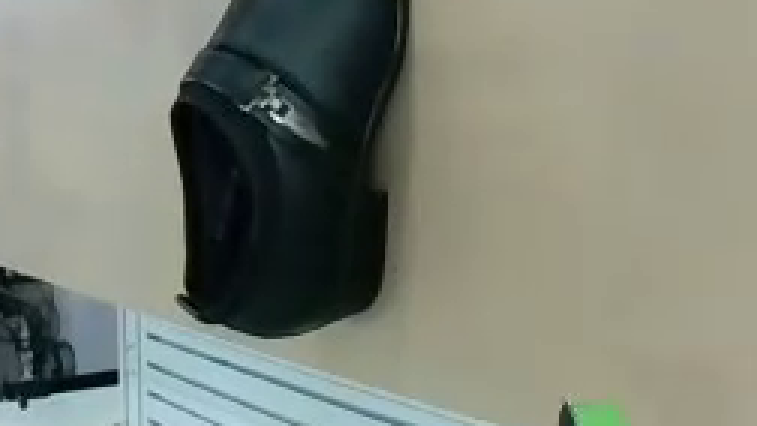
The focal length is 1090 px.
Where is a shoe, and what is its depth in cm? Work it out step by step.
Location: (289, 88)
Endpoints: (195, 63), (395, 83)
Span in pixels = √((395 − 195)² + (83 − 63)²) = 201 px
Actual span ≈ 10.1 cm
Depth = focal length × actual span ÷ span in pixels = 1090 × 10.1 ÷ 201 = 54.8 cm
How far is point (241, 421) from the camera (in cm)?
93.9
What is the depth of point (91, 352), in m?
3.004
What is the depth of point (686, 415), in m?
0.415
